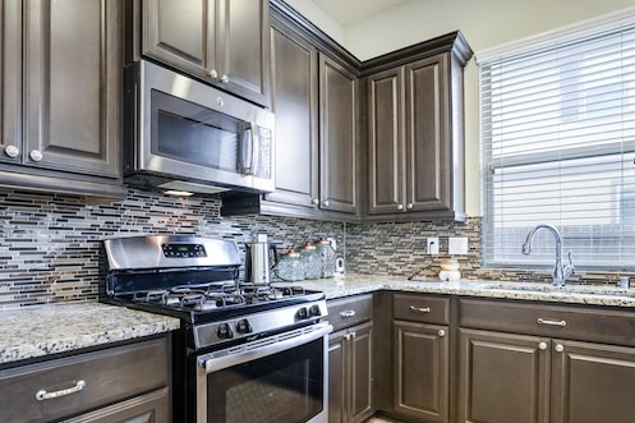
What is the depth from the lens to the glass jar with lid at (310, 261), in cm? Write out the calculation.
Opposite edges: (309, 242), (314, 279)
Actual size parallel to the image plane ≈ 26.3 cm
Size in the image = √((314 - 309)² + (279 - 242)²) = 37 px
Focal length ≈ 410 px
Depth = focal length × actual size / size in the image = 410 × 26.3 / 37 = 291.4 cm
